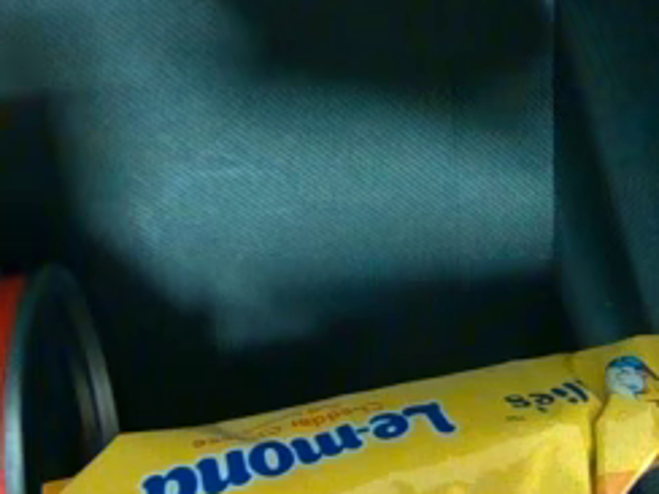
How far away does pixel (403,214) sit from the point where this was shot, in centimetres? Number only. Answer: 15.9
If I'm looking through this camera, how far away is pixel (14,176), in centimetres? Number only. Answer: 14.6
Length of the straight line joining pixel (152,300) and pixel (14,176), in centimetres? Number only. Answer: 3.2
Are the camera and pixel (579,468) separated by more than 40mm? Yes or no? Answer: yes
